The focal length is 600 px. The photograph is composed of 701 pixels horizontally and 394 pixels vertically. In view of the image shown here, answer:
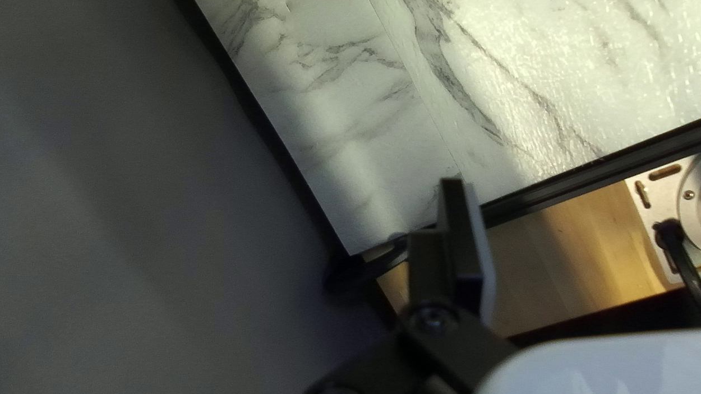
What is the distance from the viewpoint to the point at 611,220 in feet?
1.90

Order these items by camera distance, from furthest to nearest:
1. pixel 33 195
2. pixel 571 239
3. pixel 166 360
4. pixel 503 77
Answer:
pixel 571 239, pixel 503 77, pixel 166 360, pixel 33 195

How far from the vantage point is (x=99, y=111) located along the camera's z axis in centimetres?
49.9

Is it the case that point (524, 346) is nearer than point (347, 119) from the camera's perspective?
No

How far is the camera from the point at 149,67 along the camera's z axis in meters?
0.56

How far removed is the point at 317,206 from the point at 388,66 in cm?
17.7

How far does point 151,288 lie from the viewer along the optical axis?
476mm

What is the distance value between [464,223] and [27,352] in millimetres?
348

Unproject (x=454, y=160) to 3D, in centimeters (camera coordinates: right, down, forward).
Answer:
(10.2, -3.6, 59.6)

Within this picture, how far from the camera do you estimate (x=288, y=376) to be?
570 millimetres

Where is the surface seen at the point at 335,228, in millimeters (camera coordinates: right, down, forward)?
(-16, 35, 665)

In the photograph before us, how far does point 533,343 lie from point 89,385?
450 mm

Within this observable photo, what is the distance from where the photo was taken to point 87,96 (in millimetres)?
494

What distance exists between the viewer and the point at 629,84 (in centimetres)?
51.9

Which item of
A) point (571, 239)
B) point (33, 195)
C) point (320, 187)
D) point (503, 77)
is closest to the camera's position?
point (33, 195)

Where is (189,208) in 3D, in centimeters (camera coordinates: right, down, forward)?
(-13.9, 1.0, 54.1)

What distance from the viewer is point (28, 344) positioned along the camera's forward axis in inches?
15.13

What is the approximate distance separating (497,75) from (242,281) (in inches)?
11.67

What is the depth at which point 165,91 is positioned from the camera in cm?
56.9

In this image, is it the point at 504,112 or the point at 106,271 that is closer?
the point at 106,271

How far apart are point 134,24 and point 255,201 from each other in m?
0.19

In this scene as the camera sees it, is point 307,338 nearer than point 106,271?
No

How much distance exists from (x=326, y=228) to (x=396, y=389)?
22.83 inches
